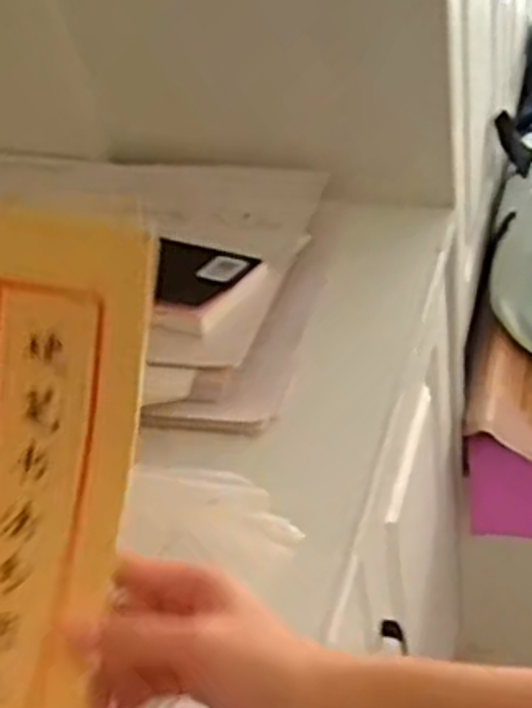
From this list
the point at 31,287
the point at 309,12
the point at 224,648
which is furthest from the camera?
the point at 309,12

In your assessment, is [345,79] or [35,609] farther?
[345,79]

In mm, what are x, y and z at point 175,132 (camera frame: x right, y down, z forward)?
(-78, -193, 914)

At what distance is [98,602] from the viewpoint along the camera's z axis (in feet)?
1.348

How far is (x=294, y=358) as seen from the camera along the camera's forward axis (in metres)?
0.711

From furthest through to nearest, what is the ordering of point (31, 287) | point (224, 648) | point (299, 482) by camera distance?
point (299, 482) → point (31, 287) → point (224, 648)

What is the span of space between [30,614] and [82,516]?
45 millimetres

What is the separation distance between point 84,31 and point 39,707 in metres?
0.648

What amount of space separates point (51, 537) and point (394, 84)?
0.547 m

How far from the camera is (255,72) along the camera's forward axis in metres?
0.874

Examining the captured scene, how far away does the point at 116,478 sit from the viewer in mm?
426

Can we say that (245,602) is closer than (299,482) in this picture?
Yes

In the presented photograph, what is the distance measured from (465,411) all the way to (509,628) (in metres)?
0.391

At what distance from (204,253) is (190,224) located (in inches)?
1.97

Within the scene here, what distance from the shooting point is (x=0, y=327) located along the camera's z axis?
43.0 centimetres

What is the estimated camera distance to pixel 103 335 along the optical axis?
42.7 centimetres

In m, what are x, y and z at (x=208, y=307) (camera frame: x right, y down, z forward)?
(-0.040, -0.031, 0.708)

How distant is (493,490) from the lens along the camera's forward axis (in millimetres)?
1045

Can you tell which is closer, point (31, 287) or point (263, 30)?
point (31, 287)

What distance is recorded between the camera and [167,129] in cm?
91.3

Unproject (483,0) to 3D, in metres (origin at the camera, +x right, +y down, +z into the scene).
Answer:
(0.226, -0.359, 1.034)

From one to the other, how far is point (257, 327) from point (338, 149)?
247 mm

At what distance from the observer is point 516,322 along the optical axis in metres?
1.082
